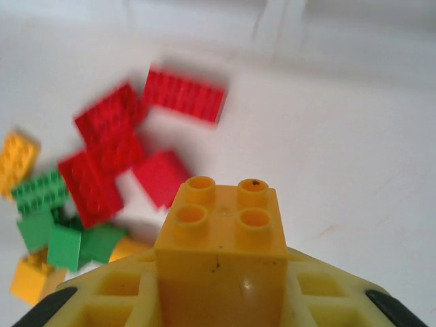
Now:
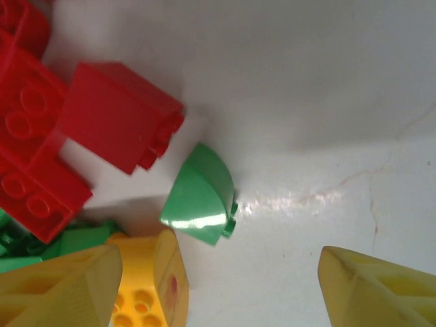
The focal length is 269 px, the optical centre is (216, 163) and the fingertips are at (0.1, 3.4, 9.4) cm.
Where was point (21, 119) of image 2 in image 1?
[111, 158]
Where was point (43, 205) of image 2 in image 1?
[96, 204]
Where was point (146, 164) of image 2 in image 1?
[168, 206]
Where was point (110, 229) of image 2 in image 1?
[124, 234]
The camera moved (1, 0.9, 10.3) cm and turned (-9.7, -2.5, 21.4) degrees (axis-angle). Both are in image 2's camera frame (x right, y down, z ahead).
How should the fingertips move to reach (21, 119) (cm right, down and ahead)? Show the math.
In image 1: (111, 158)
Lens distortion: small
Corrected for the turn = (111, 158) rotated by (9.7, 2.5, -21.4) degrees = (121, 150)
Disparity in x = 121 - 21 = 100 px
Pixels from centre = 121 - 216 = -95 px
Depth = (focal length × move right - pixels from centre × move ahead) / disparity = (269 × 1 - (-95) × 10.3) / 100 = (269 - (-978.5)) / 100 = 1247.5 / 100 = 12.5 cm
Right of the camera = (x - centre x) × depth / focal length = (21 - 216) × 12.5 / 269 = -9.1 cm
Down from the camera = (y - centre y) × depth / focal length = (119 - 163) × 12.5 / 269 = -2.0 cm
From the fingertips = (right, down, depth) - fingertips = (-9.1, -2.0, 12.5) - (0.1, 3.4, 9.4) = (-9.2, -5.4, 3.1) cm
Between the fingers? no
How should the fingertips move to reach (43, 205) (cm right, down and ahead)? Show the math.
In image 1: (96, 204)
Lens distortion: small
Corrected for the turn = (96, 204) rotated by (9.7, 2.5, -21.4) degrees = (126, 196)
Disparity in x = 126 - 43 = 83 px
Pixels from centre = 126 - 216 = -90 px
Depth = (focal length × move right - pixels from centre × move ahead) / disparity = (269 × 1 - (-90) × 10.3) / 83 = (269 - (-927)) / 83 = 1196 / 83 = 14.4 cm
Right of the camera ≈ -9.4 cm
Down from the camera ≈ 2.3 cm
From the fingertips = (right, down, depth) - fingertips = (-9.4, 2.3, 14.4) - (0.1, 3.4, 9.4) = (-9.5, -1.1, 5.0) cm
Between the fingers? no
